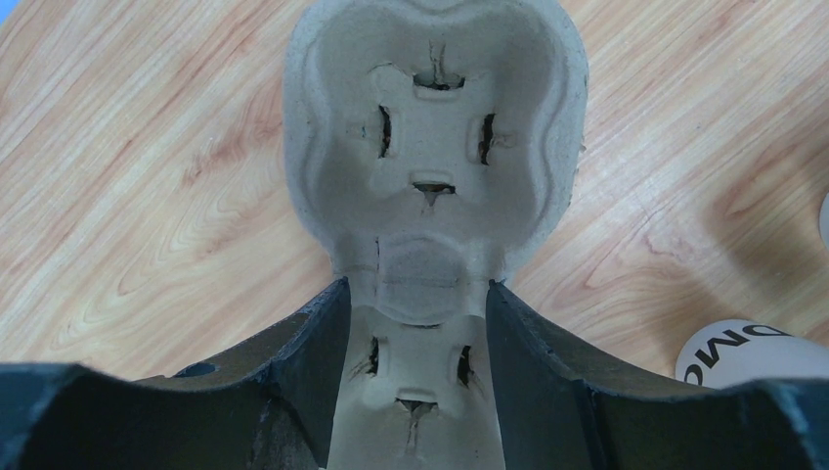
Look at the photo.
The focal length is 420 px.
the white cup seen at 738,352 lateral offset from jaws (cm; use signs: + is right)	15.6
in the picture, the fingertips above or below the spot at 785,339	above
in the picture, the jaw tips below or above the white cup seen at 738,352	above
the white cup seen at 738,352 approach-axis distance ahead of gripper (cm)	0.6
